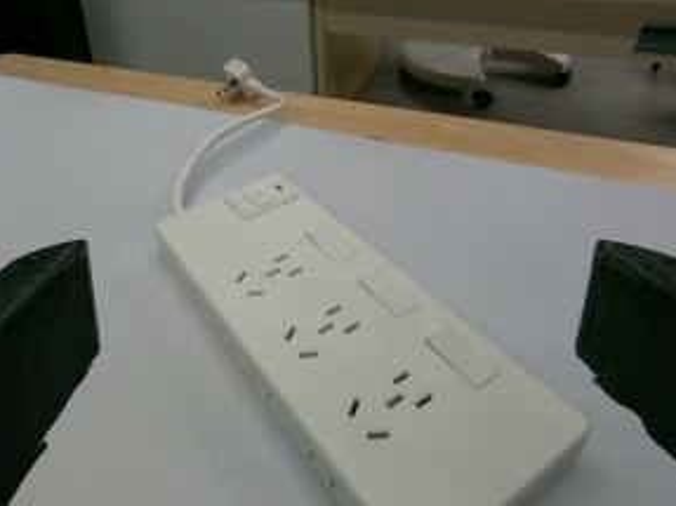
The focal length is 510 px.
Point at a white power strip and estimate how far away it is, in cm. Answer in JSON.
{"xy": [356, 349], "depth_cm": 21.2}
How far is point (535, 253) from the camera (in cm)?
28.5
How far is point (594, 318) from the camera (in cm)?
8.6
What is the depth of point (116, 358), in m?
0.25
